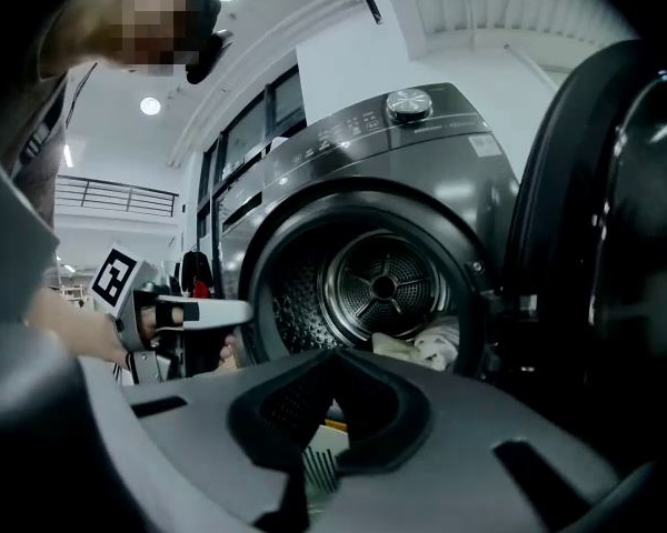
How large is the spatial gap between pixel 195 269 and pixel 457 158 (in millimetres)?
3460

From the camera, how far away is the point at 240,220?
1.123 feet

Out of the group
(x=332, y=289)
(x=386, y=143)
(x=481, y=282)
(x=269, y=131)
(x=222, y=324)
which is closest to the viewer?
(x=222, y=324)

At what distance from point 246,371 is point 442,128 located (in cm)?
31.8

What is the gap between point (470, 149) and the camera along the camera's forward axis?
0.489 feet

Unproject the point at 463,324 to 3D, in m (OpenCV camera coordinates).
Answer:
(0.160, 0.072, 0.170)

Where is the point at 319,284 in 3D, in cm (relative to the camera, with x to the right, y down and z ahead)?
(-6.2, 8.2, 73.7)

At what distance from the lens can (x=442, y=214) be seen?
176 mm

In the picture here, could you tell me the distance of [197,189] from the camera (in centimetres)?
328.7

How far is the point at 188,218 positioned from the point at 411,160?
470.0 cm

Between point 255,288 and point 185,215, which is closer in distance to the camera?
point 255,288

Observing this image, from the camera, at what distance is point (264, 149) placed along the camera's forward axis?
2025 mm

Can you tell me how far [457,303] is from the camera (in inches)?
6.89

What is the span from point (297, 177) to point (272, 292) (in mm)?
256

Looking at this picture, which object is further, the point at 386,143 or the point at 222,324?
the point at 386,143

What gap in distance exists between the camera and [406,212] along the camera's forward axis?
19.9 cm

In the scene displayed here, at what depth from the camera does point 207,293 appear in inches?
98.69

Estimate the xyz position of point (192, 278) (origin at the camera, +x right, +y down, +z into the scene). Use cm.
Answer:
(-243.2, 20.2, 239.6)

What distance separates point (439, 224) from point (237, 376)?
23.3cm

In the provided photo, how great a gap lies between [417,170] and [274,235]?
0.857 feet

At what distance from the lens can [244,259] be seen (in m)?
0.331

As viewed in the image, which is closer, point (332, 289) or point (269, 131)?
point (332, 289)

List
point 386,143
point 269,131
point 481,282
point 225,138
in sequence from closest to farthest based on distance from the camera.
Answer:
1. point 481,282
2. point 386,143
3. point 269,131
4. point 225,138
